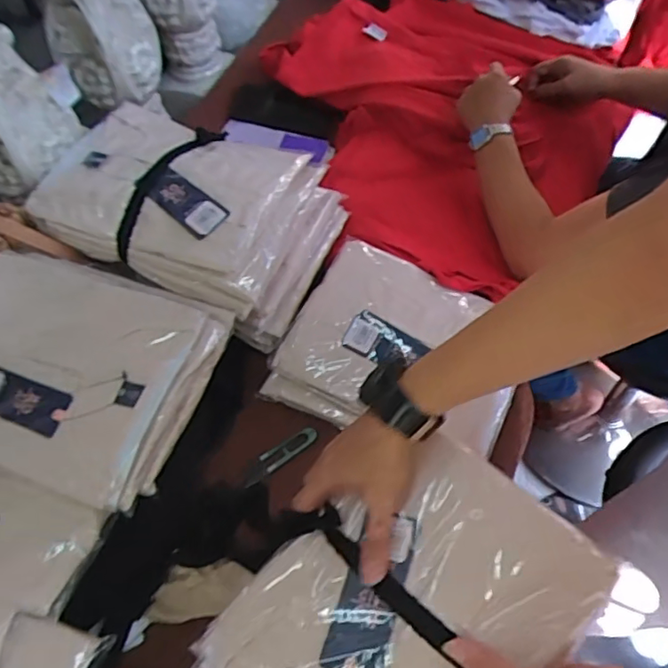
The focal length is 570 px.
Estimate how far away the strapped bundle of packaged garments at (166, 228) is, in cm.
71.5
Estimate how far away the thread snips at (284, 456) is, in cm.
64.3
